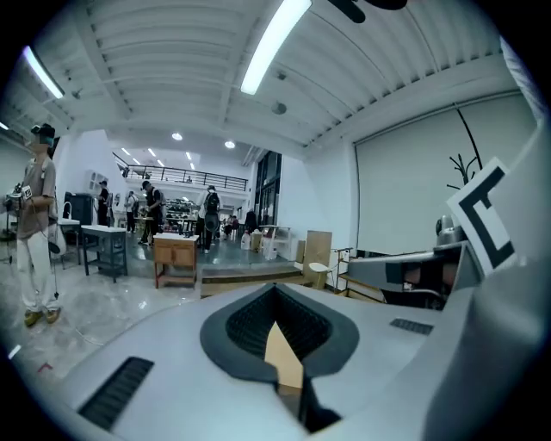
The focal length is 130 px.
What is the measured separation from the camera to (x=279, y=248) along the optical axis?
10.766 feet

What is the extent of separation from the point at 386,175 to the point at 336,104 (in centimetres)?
132.5

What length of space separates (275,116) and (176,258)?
2.77 metres

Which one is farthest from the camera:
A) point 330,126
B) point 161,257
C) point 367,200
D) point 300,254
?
point 300,254

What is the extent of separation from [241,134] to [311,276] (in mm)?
3004

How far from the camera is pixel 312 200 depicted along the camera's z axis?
8.658 ft

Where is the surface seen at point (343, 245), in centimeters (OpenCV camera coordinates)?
(108.7, 42.0, 189.5)

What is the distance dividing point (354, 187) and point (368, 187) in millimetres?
232

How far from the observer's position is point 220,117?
1.81 metres

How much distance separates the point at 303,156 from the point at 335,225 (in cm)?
181.6

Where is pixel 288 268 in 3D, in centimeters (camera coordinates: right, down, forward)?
(30.7, 101.7, 259.8)

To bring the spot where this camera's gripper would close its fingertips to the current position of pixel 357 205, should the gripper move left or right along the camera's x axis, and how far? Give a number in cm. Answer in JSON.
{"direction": "right", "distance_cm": 134.6}

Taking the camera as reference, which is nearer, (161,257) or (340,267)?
(161,257)

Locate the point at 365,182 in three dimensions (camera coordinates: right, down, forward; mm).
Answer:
(1476, -601, 1816)

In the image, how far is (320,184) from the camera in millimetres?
2459

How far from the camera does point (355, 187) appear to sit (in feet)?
6.24

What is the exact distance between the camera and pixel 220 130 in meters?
2.02

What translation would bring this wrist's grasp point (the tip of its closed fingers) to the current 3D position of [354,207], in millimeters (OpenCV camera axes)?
(1256, -246, 1754)

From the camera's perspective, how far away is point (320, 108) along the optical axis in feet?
5.48

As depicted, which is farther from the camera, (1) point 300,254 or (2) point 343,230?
(1) point 300,254

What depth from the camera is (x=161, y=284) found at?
4.925 ft

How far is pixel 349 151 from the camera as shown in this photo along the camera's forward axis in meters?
1.91

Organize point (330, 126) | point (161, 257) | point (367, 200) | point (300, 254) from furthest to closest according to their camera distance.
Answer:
point (300, 254), point (330, 126), point (367, 200), point (161, 257)

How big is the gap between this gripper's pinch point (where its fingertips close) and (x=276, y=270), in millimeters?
2482

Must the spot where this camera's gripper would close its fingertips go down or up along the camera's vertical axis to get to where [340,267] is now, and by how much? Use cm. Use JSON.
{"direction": "down", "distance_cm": 69.2}

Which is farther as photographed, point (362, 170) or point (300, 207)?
point (300, 207)

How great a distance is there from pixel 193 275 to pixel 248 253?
1.69 meters
